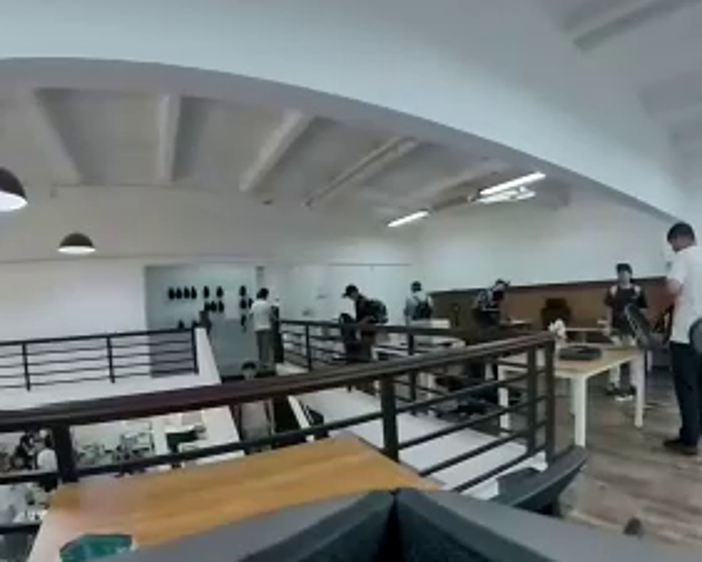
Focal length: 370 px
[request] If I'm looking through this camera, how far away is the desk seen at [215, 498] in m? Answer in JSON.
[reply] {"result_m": 0.91}
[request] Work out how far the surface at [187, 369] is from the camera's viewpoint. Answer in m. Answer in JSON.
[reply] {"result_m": 4.95}
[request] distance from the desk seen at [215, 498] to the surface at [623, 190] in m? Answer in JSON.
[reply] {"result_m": 3.62}
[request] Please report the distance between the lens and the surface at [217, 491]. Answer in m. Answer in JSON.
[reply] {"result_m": 0.96}
